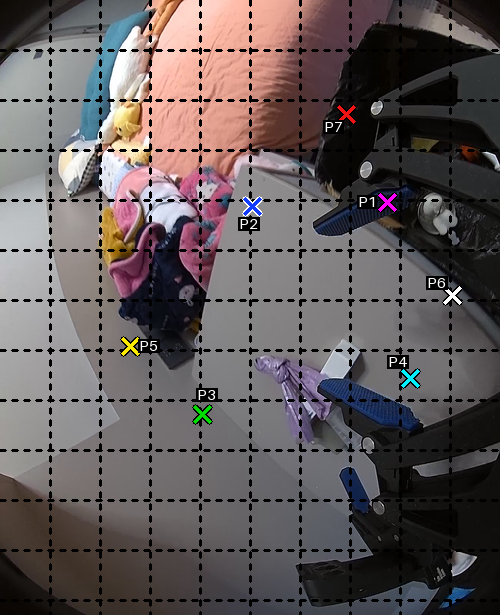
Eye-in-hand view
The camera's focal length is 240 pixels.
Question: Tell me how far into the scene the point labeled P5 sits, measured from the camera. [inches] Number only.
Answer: 22.2

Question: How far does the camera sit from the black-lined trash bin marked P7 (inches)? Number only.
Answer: 9.1

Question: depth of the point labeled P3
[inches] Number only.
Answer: 19.9

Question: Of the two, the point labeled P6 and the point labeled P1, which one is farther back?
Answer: point labeled P6

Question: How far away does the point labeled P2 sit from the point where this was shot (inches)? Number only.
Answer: 10.5

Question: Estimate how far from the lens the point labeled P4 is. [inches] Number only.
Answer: 8.3

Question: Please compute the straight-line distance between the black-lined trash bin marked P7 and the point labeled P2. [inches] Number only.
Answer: 7.9

